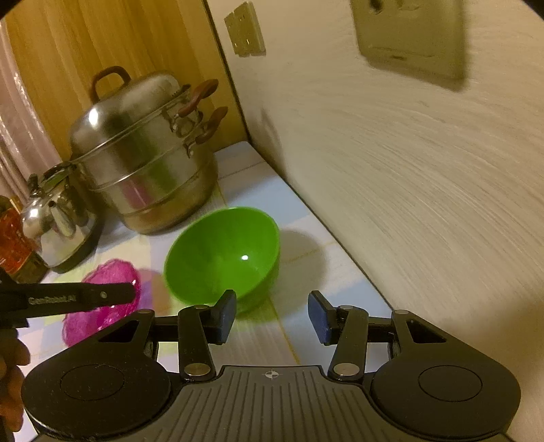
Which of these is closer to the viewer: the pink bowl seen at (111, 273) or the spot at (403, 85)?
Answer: The spot at (403, 85) is closer to the camera.
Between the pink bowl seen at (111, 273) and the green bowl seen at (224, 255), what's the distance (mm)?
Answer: Estimated: 222 mm.
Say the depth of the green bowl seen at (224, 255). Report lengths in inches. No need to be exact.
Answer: 15 in, roughly.
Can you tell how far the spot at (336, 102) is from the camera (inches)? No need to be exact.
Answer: The depth is 8 in.
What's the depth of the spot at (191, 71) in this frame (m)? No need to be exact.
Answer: Around 0.52 m.
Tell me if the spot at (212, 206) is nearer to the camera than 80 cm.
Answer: yep
